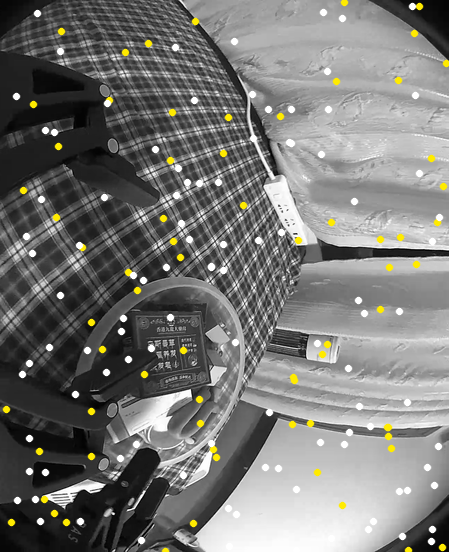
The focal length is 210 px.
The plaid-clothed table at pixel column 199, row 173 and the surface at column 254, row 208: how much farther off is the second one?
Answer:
10.6cm
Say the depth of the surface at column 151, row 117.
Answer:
19.8cm
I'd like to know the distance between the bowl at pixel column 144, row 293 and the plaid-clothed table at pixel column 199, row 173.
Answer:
18.6cm
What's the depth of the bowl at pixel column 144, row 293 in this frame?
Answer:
16.9cm
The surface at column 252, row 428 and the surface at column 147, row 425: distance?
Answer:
240.2cm
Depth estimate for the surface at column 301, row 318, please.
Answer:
57.0cm
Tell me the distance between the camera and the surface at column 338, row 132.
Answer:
28.4cm
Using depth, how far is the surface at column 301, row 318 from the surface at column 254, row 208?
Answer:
36.2cm
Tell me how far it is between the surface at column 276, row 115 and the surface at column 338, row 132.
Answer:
14.0cm
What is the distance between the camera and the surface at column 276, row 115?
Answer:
34.5cm
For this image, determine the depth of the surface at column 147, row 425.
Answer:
16.3cm
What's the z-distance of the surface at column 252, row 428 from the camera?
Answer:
192.3cm
